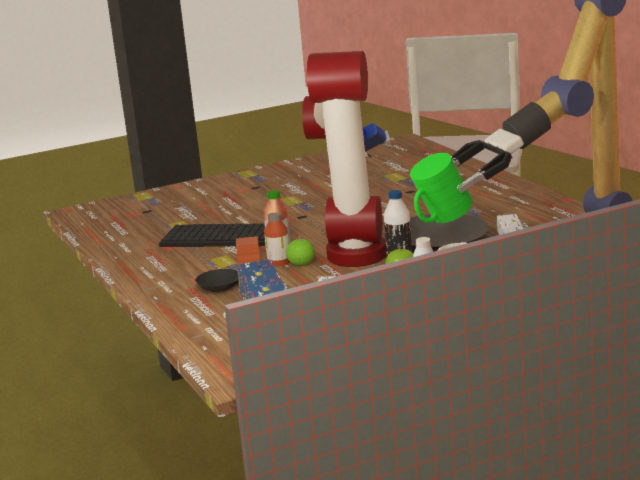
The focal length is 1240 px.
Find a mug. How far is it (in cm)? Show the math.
Position in the image: (439, 189)
Opposite edges: (421, 160), (452, 220)
Span in pixels = √((452 - 421)² + (220 - 160)²) = 68 px
Actual span ≈ 13.5 cm
Distance from the camera = focal length × actual span / span in pixels = 1240 × 13.5 / 68 = 246.2 cm
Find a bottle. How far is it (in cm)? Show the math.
Position in the image: (276, 240)
Opposite edges: (274, 212), (279, 265)
Span in pixels = √((279 - 274)² + (265 - 212)²) = 53 px
Actual span ≈ 12.4 cm
Distance from the camera = focal length × actual span / span in pixels = 1240 × 12.4 / 53 = 290.1 cm
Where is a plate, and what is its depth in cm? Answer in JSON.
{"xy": [448, 231], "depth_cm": 297.8}
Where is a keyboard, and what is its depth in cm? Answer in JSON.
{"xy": [212, 235], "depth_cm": 306.2}
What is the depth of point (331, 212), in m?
2.813
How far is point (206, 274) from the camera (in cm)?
280.1
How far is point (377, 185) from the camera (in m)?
3.385
